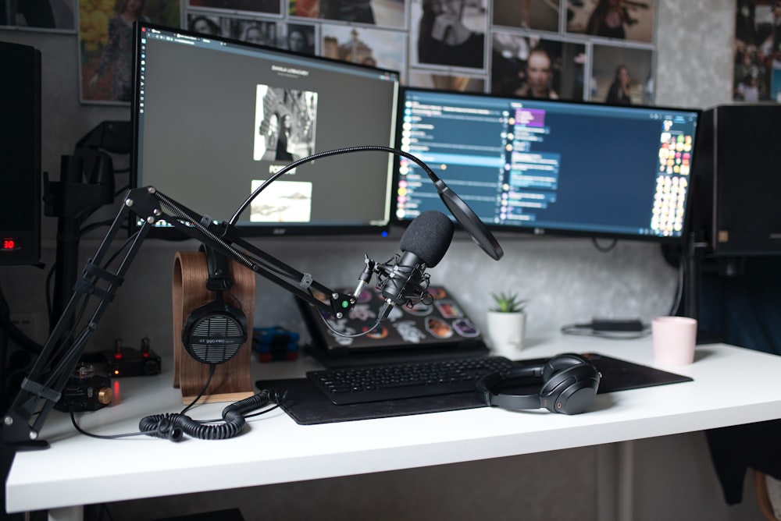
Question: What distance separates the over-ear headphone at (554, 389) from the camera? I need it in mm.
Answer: 1741 millimeters

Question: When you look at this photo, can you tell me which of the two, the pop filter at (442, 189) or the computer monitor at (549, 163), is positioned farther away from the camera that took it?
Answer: the computer monitor

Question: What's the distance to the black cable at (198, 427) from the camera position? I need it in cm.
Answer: 162.7 centimeters

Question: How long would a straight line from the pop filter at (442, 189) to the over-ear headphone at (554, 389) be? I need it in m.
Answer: 0.387 meters

